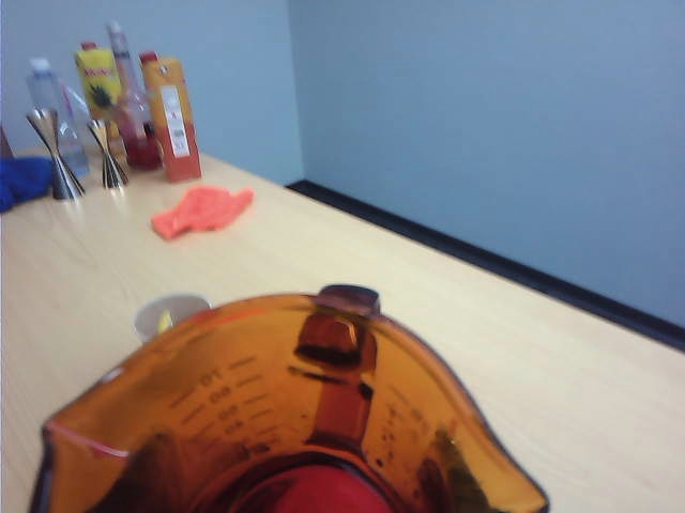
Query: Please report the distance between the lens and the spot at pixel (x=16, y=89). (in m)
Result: I'd say 1.760 metres.
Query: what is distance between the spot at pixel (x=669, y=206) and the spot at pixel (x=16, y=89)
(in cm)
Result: Around 221.6 centimetres.
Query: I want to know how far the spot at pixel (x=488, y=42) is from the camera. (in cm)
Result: Close to 163.1 centimetres.
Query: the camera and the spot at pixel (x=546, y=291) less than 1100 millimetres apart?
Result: no
